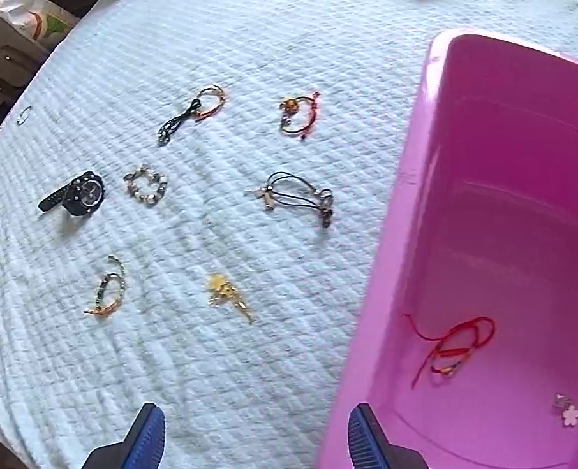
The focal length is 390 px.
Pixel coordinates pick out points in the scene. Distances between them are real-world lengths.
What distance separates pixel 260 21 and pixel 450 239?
496mm

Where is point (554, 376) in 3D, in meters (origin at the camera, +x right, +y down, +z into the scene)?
(0.258, 0.117, 0.295)

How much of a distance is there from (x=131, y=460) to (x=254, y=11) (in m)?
0.739

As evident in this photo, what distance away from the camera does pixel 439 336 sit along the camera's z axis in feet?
1.110

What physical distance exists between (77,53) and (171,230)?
66.1 cm

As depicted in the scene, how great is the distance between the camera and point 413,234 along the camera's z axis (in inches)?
8.14

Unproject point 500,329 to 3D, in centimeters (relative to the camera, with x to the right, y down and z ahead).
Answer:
(20.3, 7.9, 32.8)

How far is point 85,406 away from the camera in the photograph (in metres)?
0.390

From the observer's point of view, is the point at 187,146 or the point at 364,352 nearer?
the point at 364,352

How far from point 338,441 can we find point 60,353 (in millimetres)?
426

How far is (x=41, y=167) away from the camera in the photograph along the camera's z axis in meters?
0.622

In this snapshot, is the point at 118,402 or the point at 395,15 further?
the point at 395,15

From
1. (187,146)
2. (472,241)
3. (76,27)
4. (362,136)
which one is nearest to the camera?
(472,241)

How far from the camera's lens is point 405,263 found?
0.195 metres

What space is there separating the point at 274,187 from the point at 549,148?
11.90 inches

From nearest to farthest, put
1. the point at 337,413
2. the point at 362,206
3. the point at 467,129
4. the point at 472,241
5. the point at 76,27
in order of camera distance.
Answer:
the point at 337,413 → the point at 467,129 → the point at 472,241 → the point at 362,206 → the point at 76,27

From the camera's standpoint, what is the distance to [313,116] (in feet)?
1.600

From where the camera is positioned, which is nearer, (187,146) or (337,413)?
(337,413)

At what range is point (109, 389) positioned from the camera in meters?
0.392

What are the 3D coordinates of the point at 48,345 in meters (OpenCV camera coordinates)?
(-0.325, 0.135, 0.442)

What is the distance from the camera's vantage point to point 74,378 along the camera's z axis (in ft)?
1.347

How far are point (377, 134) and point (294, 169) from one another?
11.0 cm

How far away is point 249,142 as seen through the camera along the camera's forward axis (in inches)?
19.50
